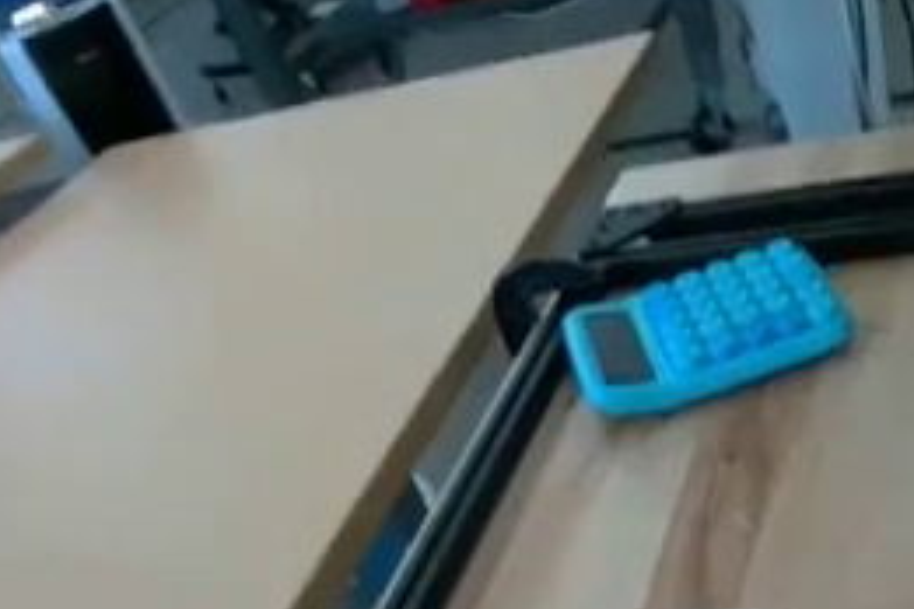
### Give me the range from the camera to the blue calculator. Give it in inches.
Its depth is about 25.1 inches.

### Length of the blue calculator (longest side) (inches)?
around 6.1 inches

